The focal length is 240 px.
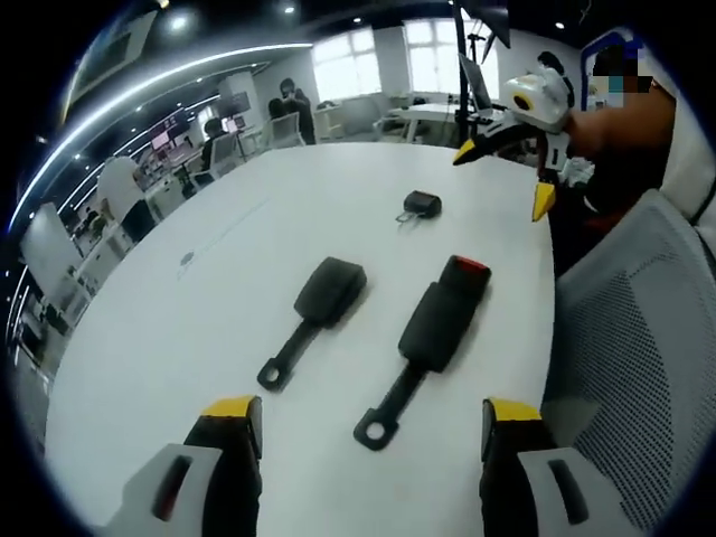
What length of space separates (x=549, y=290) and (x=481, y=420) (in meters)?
0.181

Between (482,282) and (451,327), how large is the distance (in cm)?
6.6

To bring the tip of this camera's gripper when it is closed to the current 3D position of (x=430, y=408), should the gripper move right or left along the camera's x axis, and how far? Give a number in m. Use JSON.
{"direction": "right", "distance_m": 0.047}

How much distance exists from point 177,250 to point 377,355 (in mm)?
504

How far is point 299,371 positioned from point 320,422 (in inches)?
2.10

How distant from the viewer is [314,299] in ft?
0.751

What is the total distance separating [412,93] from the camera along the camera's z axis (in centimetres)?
312.4

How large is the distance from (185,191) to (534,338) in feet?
9.252

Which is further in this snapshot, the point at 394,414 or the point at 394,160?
the point at 394,160

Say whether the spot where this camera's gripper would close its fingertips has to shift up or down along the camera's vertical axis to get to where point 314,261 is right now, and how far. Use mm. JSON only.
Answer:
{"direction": "up", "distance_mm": 88}

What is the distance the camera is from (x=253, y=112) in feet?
11.924

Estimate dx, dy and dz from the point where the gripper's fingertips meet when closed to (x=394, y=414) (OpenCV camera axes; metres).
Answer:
(0.017, 0.045, 0.052)

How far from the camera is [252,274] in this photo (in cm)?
30.6

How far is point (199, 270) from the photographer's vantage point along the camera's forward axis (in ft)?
1.099

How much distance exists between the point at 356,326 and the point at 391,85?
181.25 inches

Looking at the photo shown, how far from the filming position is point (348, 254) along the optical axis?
30.7 centimetres

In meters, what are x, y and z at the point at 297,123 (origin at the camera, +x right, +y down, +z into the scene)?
(-0.807, -1.818, 2.154)

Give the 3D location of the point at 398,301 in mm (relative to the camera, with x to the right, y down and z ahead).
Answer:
(32, 18, 247)

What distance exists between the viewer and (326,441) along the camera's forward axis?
0.158 m

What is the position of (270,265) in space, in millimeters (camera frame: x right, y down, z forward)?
(-138, -26, 313)

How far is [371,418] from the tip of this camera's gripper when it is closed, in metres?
0.069

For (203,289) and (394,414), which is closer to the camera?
(394,414)

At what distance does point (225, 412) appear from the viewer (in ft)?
0.250

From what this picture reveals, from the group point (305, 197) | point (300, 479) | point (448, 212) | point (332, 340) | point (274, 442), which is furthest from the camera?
point (305, 197)

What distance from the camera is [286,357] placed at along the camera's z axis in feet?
0.687

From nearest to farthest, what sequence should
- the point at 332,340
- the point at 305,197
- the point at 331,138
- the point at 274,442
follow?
the point at 274,442, the point at 332,340, the point at 305,197, the point at 331,138
